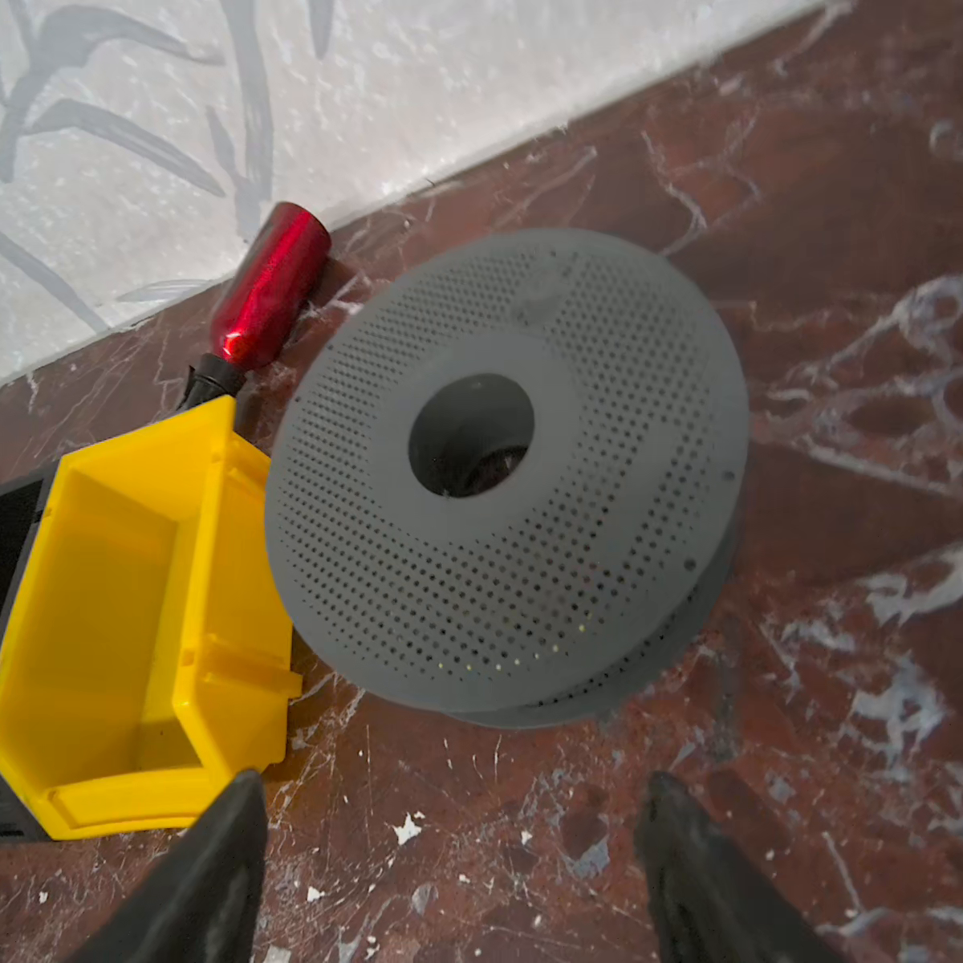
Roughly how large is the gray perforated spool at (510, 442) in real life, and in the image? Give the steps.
Actual size ≈ 20.2 cm
Edges: (468, 717), (544, 231)
Size in the image = √((544 - 468)² + (717 - 231)²) = 492 px
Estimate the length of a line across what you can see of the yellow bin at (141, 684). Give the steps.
Actual size ≈ 18.6 cm
Edges: (98, 443), (154, 828)
Size in the image = √((154 - 98)² + (828 - 443)²) = 389 px
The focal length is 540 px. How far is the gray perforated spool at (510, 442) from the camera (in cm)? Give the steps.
Distance from the camera = focal length · actual size / size in the image = 540 · 20.2 / 492 = 22.2 cm
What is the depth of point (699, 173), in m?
0.314
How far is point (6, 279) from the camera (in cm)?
51.4
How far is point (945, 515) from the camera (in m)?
0.202
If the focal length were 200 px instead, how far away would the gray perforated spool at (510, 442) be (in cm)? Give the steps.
Distance from the camera = focal length · actual size / size in the image = 200 · 20.2 / 492 = 8.2 cm
